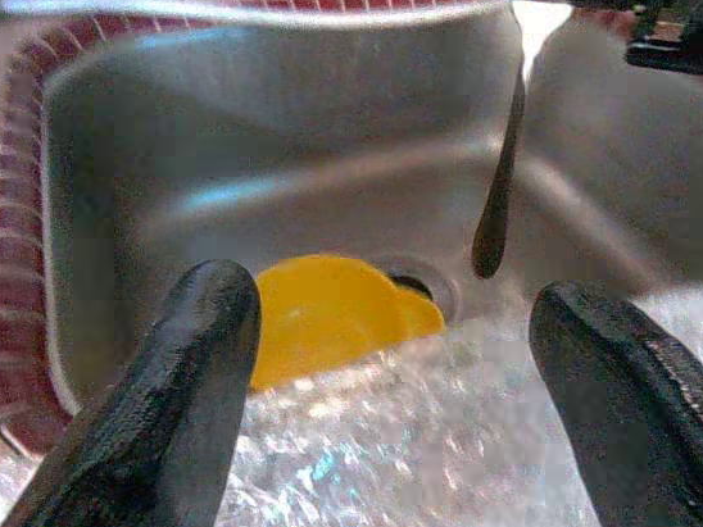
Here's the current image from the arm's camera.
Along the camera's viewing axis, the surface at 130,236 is 36.5 centimeters out.
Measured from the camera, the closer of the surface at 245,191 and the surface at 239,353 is the surface at 239,353.
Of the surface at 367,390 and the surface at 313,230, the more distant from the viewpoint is the surface at 313,230.
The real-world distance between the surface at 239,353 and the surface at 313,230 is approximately 35.5 centimeters.
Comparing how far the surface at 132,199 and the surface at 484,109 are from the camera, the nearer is the surface at 132,199.
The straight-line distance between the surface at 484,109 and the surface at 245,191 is 23.5 centimeters.
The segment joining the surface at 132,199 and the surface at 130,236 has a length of 2.6 centimeters.
